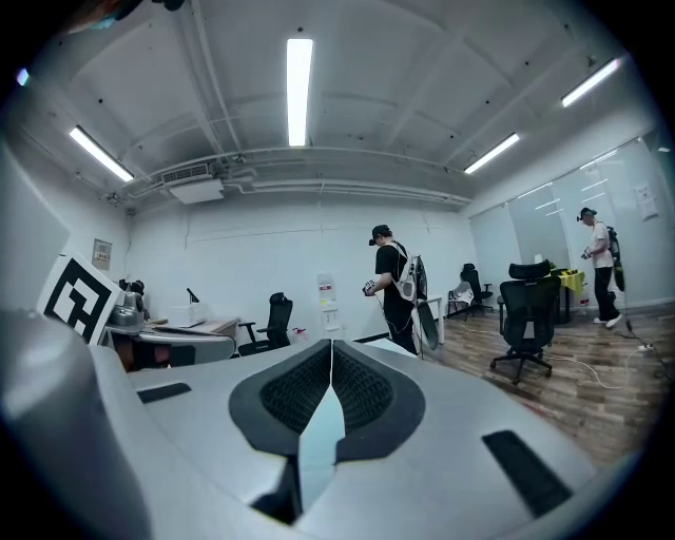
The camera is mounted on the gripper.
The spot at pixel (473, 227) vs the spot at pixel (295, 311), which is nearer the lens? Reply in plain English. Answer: The closer one is the spot at pixel (295, 311).
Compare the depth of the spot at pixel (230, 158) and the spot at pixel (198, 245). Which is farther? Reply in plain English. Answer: The spot at pixel (198, 245) is further.
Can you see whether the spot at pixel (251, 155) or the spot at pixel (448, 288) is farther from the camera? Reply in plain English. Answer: The spot at pixel (448, 288) is farther.
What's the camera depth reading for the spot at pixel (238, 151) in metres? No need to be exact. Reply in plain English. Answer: About 1.6 meters.
